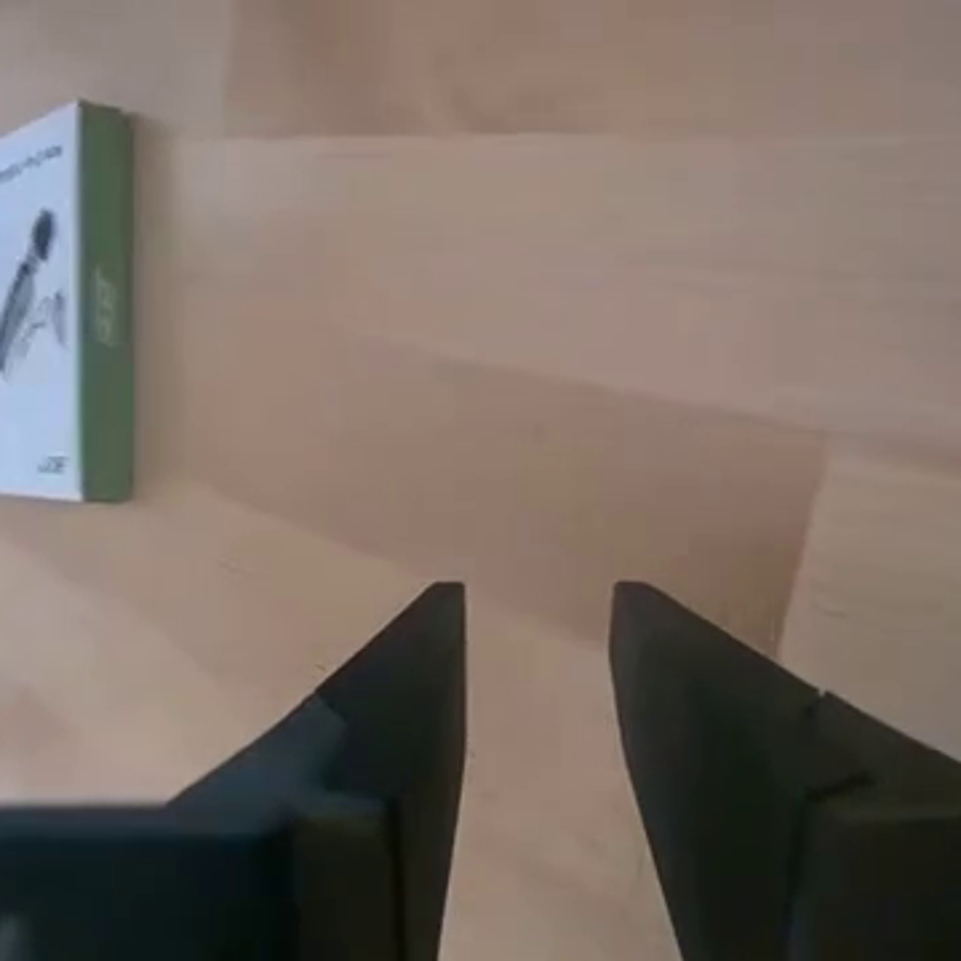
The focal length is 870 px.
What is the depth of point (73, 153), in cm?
24.8
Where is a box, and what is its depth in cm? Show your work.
Pixel: (44, 182)
Edges: (44, 118), (44, 495)
Size in pixels = 495 - 118 = 377 px
True size ≈ 11.3 cm
Depth = focal length × true size / size in pixels = 870 × 11.3 / 377 = 26.1 cm
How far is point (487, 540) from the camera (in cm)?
17.7
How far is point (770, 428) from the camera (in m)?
0.14
